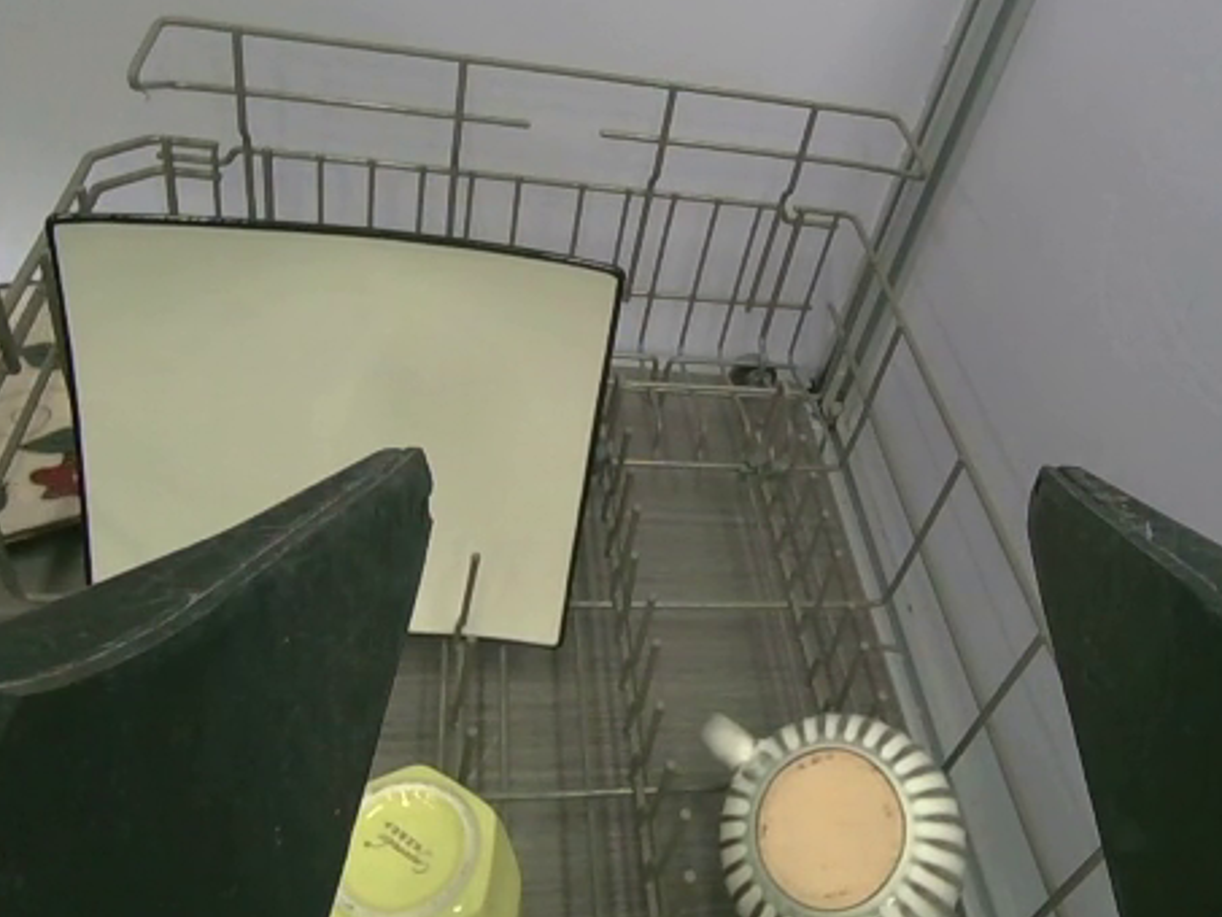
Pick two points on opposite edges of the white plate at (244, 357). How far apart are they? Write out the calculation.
True span: about 21.0 cm
Edge pixels: (73, 395), (590, 455)
Span in the image = sqrt((590 - 73)^2 + (455 - 395)^2) = 520 px
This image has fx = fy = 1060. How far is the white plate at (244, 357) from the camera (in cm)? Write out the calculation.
Distance from the camera = focal length * true span / span in the image = 1060 * 21.0 / 520 = 42.8 cm
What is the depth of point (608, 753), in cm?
53.8
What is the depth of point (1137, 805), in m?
0.107
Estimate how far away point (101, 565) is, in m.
0.456
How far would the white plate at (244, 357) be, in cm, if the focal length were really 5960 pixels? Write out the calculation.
Distance from the camera = focal length * true span / span in the image = 5960 * 21.0 / 520 = 240.7 cm
